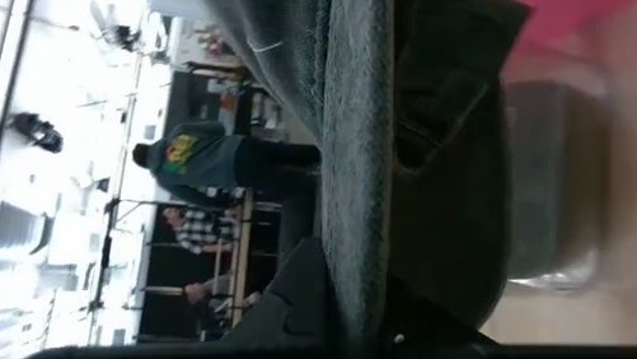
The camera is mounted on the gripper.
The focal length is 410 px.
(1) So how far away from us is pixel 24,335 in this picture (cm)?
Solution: ~278.6 cm.
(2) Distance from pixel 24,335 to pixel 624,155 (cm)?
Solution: ~359.7 cm.
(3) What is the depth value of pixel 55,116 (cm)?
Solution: ~294.0 cm.
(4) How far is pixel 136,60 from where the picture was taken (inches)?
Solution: ~130.0 in.
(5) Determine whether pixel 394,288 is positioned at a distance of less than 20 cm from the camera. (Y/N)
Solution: Y.
